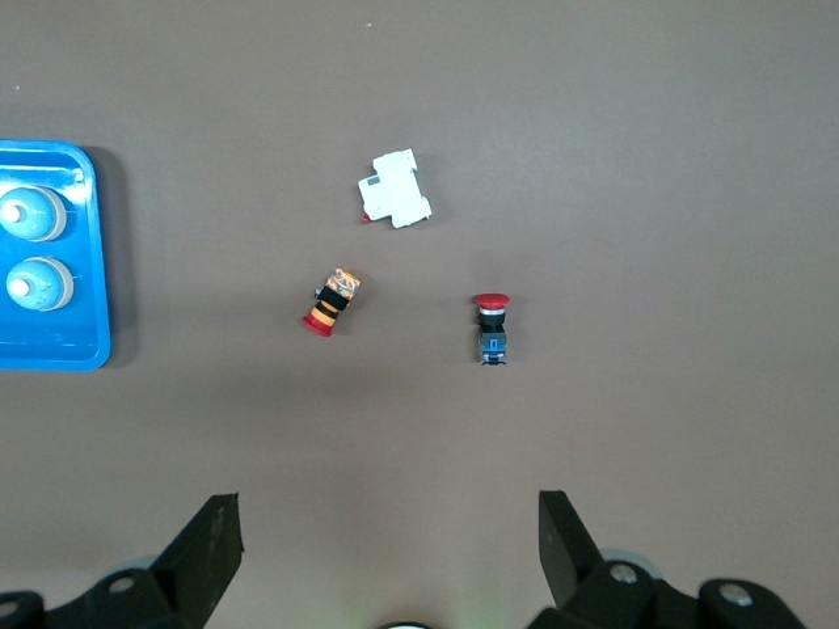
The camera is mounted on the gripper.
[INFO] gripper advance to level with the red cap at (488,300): 16 in
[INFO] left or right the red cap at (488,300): right
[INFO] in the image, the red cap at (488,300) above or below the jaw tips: above
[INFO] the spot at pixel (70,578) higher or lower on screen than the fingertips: lower
